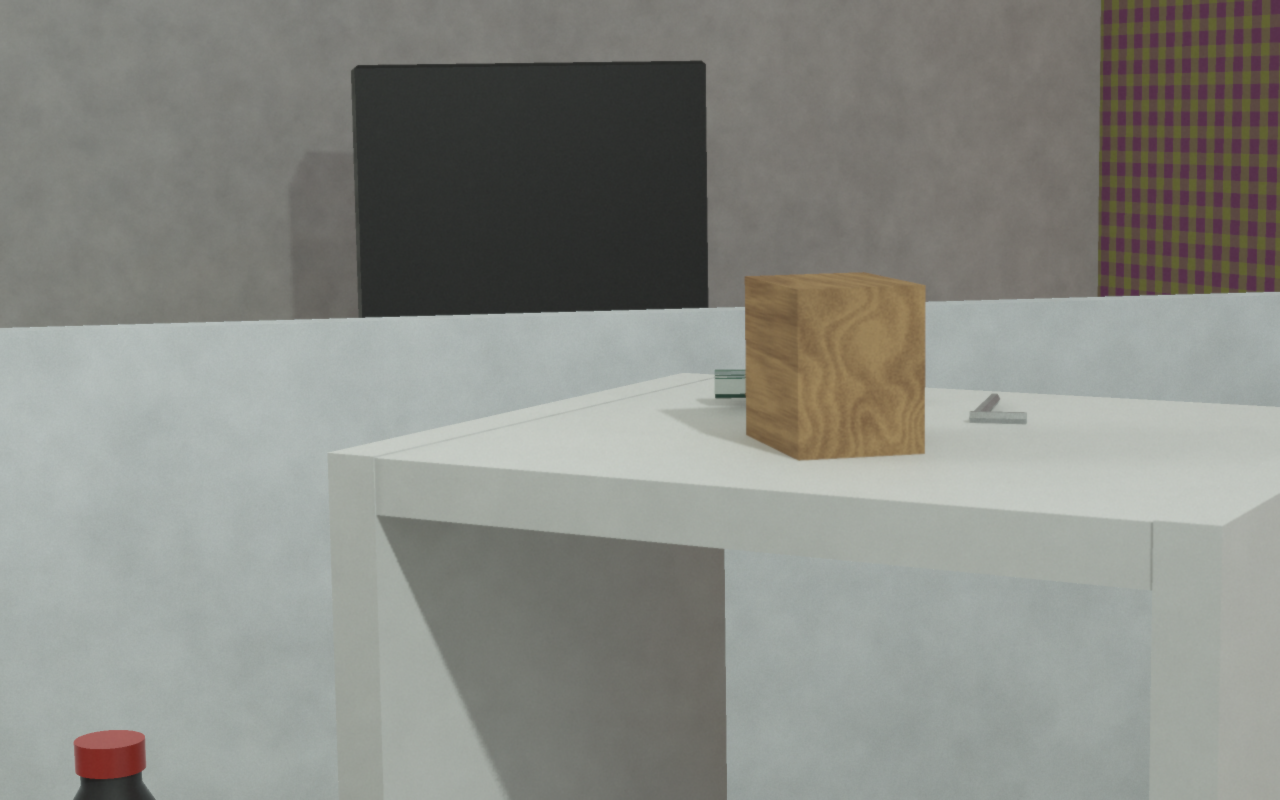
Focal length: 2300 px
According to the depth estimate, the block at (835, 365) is 0.661m from the camera.
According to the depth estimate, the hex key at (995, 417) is 0.729m from the camera.
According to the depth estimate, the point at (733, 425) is 0.735m from the camera.
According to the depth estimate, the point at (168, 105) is 3.239m from the camera.
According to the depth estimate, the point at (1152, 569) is 0.561m from the camera.
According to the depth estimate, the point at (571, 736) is 0.784m from the camera.
